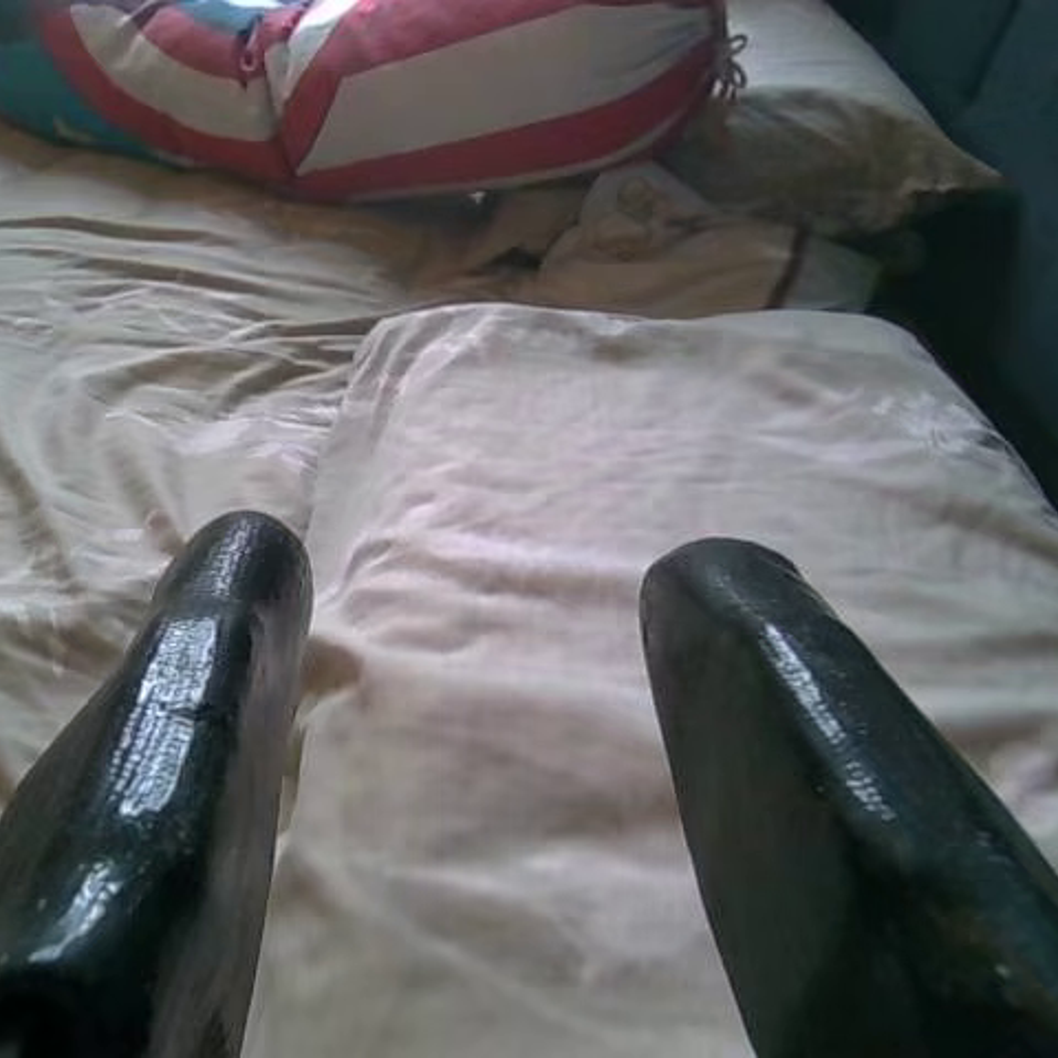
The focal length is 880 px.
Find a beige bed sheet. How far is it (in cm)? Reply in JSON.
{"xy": [1, 358], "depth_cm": 67.7}
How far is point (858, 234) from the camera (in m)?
0.809
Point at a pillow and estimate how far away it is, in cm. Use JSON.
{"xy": [825, 144], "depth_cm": 77.5}
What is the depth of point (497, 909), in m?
0.271
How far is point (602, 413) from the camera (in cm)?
51.1
